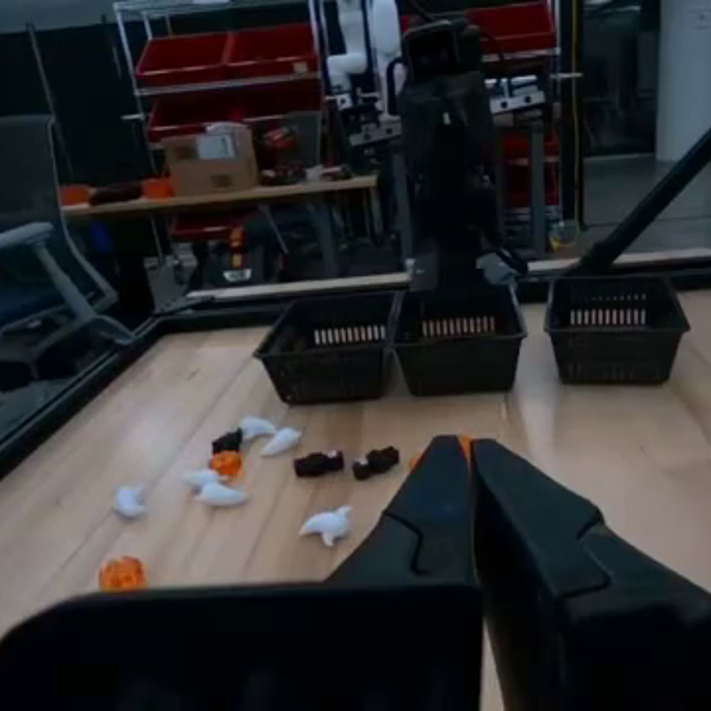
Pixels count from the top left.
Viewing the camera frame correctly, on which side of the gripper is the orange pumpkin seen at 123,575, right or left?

left

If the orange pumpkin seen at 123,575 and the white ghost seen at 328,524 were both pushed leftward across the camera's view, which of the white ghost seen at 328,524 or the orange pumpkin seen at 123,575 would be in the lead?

the orange pumpkin

